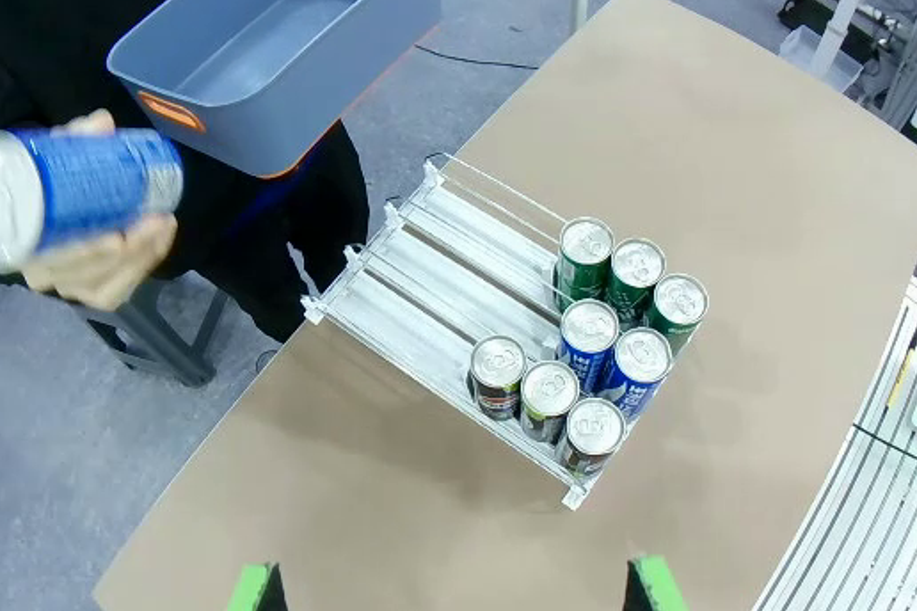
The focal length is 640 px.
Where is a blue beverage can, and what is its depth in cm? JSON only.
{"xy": [638, 365], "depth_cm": 54.1}
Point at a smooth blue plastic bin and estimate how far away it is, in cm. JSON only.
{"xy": [260, 54], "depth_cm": 54.7}
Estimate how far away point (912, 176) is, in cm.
74.5
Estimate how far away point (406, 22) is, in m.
0.51
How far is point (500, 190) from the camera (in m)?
0.77
